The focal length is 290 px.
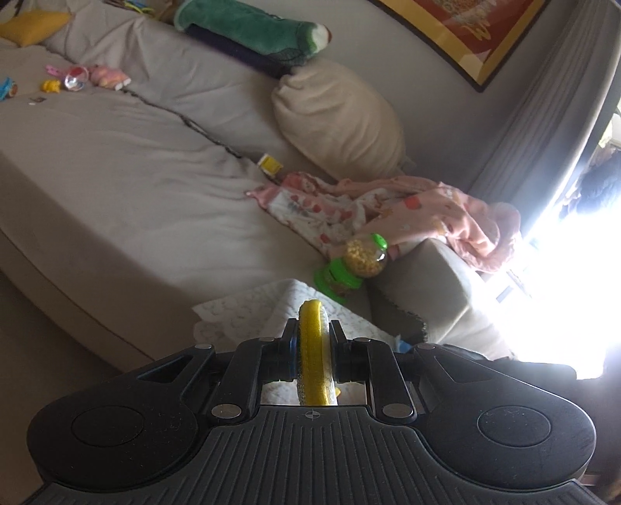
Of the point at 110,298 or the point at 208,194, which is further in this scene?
the point at 208,194

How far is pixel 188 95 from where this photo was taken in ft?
2.492

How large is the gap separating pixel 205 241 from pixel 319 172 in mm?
527

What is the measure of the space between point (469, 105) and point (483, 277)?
29.34 inches

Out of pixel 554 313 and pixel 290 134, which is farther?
pixel 554 313

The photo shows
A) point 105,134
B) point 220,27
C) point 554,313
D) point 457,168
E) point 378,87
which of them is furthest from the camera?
point 554,313

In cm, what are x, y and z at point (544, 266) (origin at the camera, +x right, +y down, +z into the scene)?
(216.9, 8.5, 206.5)

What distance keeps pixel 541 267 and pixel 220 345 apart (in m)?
2.844

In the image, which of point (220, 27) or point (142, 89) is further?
point (142, 89)

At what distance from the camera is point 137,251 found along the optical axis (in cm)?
35.9

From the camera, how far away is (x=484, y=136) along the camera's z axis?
1.025 metres

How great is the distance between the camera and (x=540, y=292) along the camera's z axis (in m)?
1.715

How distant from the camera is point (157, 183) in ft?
1.533

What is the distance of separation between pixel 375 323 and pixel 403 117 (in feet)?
2.814

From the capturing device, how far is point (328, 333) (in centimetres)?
12.8

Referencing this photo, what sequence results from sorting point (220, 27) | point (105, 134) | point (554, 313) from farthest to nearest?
1. point (554, 313)
2. point (220, 27)
3. point (105, 134)

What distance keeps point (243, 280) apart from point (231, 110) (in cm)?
61.2

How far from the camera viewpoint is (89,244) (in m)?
0.334

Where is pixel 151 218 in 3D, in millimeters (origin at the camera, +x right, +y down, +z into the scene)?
(-253, -62, 406)

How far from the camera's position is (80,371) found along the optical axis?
45.6 centimetres

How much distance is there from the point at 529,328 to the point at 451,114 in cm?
191.1

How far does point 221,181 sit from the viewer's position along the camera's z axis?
0.607m

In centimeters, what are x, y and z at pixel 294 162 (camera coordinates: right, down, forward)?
(-5.2, -29.2, 85.9)
